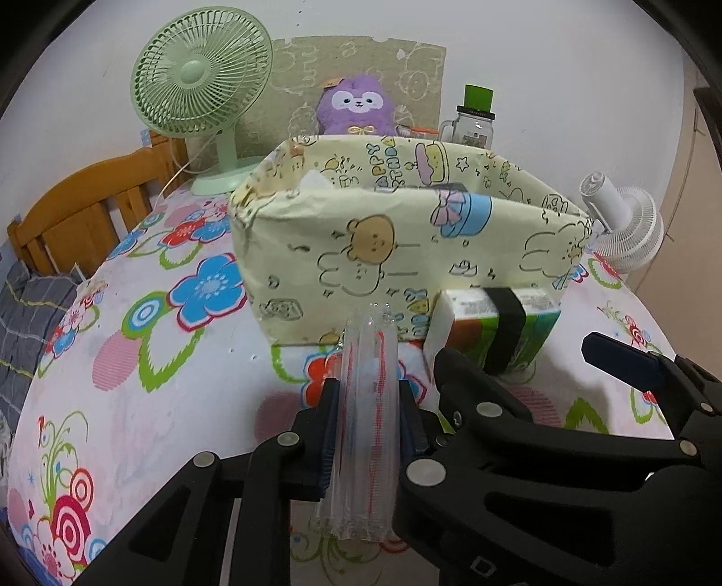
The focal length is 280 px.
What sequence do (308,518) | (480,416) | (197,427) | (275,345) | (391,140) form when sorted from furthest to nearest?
(391,140) → (275,345) → (197,427) → (308,518) → (480,416)

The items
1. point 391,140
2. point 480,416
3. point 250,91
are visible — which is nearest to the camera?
point 480,416

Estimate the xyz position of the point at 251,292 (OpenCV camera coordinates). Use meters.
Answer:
(-0.055, -0.001, 0.133)

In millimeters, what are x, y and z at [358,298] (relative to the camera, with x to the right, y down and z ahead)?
(-1, 3, 137)

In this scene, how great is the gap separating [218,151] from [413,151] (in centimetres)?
36.7

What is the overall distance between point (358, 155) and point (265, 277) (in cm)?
15.8

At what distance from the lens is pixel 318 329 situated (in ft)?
0.499

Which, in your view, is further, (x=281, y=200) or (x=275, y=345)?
(x=275, y=345)

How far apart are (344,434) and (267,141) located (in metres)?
0.598

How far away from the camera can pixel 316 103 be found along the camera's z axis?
0.472 m

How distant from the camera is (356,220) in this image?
0.107 metres

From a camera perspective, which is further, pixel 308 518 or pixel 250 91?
pixel 250 91

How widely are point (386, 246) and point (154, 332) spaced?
0.186 meters

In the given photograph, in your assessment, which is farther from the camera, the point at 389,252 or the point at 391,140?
the point at 391,140

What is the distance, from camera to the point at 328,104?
412mm

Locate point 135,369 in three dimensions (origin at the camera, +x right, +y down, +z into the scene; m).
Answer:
(-0.162, 0.051, 0.144)

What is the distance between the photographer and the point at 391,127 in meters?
0.434

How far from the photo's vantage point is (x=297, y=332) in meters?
0.153

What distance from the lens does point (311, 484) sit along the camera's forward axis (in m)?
0.057

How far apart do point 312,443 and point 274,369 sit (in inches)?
3.68

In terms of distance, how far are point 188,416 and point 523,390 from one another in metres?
0.203

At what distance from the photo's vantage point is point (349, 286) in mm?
132

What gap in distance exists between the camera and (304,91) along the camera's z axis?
0.450 metres
